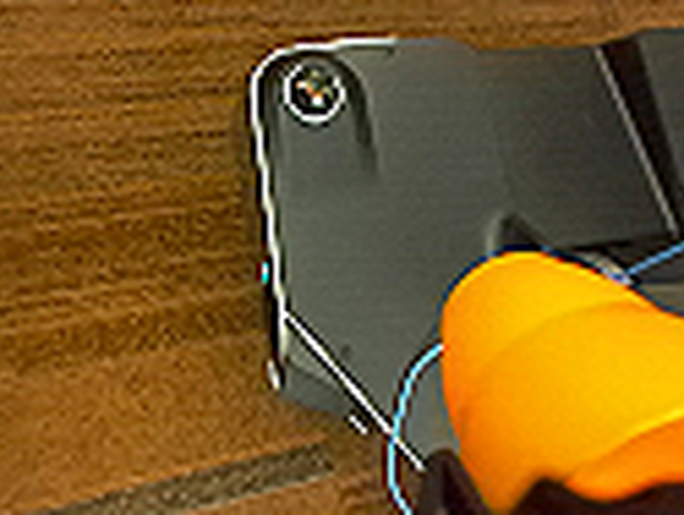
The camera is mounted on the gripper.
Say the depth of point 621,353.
~112 millimeters.
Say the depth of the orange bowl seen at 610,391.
~105 millimeters.
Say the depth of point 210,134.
~734 millimeters.
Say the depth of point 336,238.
~434 millimeters.
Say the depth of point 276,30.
~755 millimeters.
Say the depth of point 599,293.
~139 millimeters.
